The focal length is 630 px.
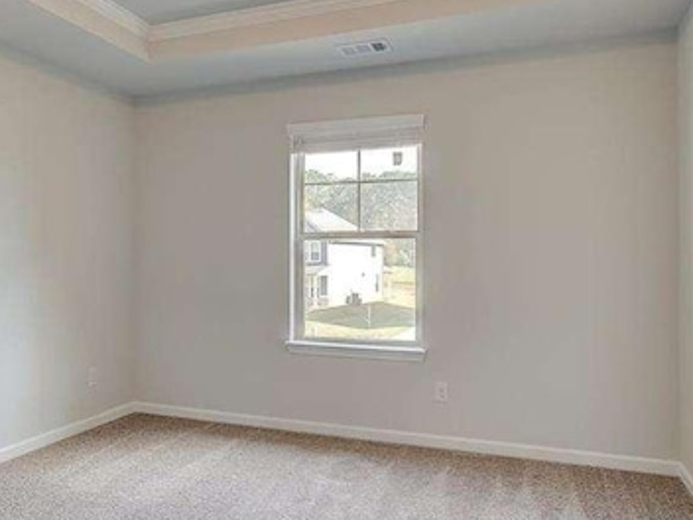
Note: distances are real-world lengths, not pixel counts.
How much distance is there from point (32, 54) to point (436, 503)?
333cm

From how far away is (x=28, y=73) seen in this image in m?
3.59

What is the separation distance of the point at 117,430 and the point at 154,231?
144 centimetres

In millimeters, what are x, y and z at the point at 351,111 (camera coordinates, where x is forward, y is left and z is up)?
(4137, -19, 964)

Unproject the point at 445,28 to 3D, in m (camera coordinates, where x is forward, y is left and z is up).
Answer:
(3.43, -0.51, 1.22)

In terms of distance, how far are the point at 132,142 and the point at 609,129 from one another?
317cm

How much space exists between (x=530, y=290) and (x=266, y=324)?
1712 mm

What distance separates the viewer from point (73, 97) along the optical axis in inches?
157

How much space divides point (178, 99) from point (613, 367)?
3.30 m

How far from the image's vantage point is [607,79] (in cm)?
368

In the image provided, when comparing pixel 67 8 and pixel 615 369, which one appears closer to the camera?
pixel 67 8

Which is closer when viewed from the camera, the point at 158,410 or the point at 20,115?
the point at 20,115

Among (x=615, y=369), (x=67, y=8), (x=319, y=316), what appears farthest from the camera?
(x=319, y=316)

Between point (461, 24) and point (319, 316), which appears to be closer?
point (461, 24)

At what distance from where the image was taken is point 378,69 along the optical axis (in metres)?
4.06

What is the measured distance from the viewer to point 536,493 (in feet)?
10.7

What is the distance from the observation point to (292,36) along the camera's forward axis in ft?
11.6

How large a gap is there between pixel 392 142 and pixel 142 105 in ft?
6.28

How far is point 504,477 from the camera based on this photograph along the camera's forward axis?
3.46m

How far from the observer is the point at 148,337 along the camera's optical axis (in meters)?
4.59

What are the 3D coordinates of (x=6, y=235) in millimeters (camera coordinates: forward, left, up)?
(3447, 1960, 143)

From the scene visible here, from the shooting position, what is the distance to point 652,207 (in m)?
3.61

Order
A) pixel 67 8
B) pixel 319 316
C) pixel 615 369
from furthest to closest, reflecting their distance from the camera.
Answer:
pixel 319 316 → pixel 615 369 → pixel 67 8
